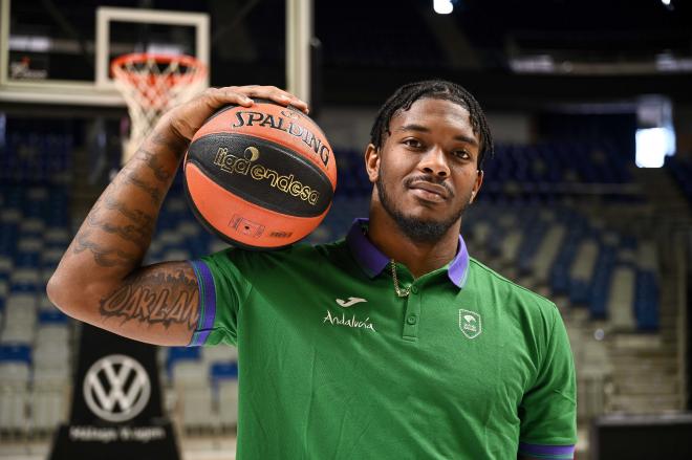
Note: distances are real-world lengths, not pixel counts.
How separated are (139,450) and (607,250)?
27.8ft

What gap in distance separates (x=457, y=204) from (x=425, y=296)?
0.66 ft

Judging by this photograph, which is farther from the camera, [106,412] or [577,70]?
[577,70]

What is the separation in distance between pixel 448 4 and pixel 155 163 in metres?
2.34

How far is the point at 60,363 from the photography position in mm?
8211

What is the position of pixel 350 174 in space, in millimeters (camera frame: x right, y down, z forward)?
(74, -873, 12695)

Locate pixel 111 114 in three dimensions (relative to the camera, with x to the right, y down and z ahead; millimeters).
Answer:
(-1482, -730, 5109)

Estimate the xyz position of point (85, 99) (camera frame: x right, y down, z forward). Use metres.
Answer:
(-1.60, -0.80, 4.95)

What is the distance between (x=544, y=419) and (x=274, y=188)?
2.47ft

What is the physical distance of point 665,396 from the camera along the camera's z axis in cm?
999

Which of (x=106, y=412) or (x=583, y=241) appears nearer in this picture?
(x=106, y=412)

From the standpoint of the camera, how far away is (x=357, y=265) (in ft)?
5.63

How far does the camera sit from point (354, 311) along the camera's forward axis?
1.64 meters

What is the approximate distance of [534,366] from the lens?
1687mm

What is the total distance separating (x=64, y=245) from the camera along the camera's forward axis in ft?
32.6

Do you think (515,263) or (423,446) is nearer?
(423,446)

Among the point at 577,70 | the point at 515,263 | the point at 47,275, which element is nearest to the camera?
the point at 47,275

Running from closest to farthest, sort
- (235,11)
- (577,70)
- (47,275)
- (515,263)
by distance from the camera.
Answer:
(235,11), (47,275), (515,263), (577,70)

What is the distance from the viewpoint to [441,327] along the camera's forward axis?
1.64 meters

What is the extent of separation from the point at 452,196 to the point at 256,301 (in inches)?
17.8

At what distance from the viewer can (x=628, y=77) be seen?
14148 mm

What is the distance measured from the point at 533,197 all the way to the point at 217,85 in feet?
27.6

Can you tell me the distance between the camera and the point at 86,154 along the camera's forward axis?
13102 millimetres
